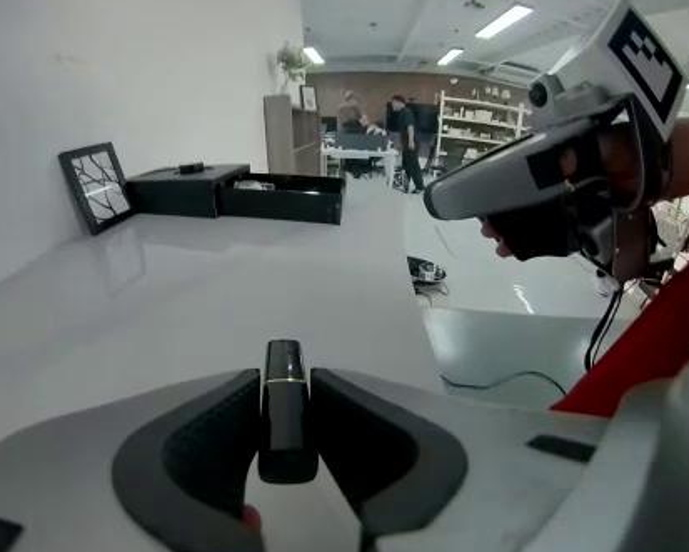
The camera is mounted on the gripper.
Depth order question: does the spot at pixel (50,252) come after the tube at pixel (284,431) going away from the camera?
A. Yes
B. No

A. Yes

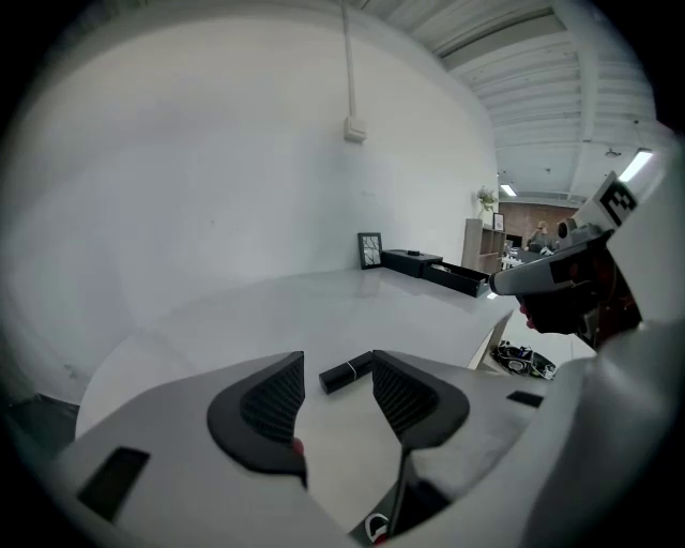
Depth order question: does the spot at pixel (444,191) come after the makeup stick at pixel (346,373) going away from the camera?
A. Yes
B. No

A. Yes

